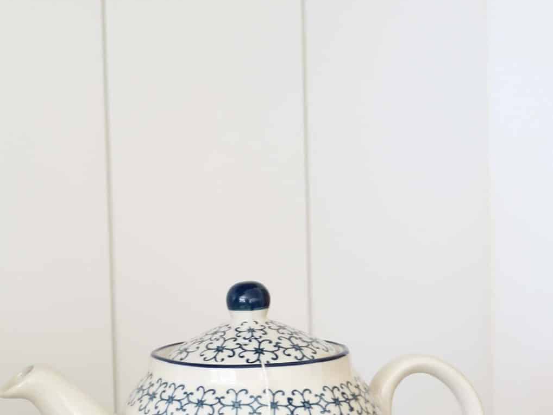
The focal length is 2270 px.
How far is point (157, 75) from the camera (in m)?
1.50
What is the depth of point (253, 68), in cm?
154.7
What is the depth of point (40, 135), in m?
1.44
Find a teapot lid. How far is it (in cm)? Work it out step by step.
Pixel: (249, 338)
Endpoints: (152, 351), (342, 345)
Span in the image = sqrt((342 - 152)**2 + (351 - 345)**2) = 190 px
Real span ~ 10.0 cm
Distance from the camera = focal length * real span / span in the image = 2270 * 10.0 / 190 = 119.5 cm
